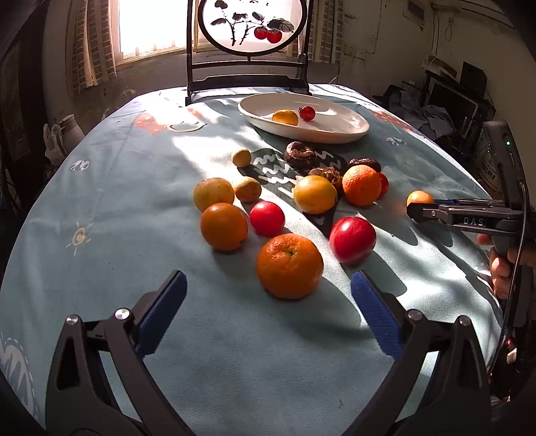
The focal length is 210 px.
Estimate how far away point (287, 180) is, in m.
0.243
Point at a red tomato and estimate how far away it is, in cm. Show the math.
Location: (267, 217)
Edges: (251, 210), (282, 226)
Span in the image = √((282 - 251)² + (226 - 210)²) = 35 px
Physical span ≈ 3.0 cm
Depth = focal length · physical span / span in the image = 210 · 3.0 / 35 = 18.0 cm
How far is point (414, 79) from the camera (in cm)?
105.4
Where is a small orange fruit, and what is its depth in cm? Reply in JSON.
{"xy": [289, 261], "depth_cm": 12.5}
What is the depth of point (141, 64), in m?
0.759
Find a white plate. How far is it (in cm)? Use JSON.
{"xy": [335, 124], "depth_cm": 38.5}
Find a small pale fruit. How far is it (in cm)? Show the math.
Location: (248, 189)
Edges: (237, 198), (258, 182)
Span in the image = √((258 - 237)² + (198 - 182)²) = 26 px
Physical span ≈ 2.6 cm
Depth = focal length · physical span / span in the image = 210 · 2.6 / 26 = 21.0 cm
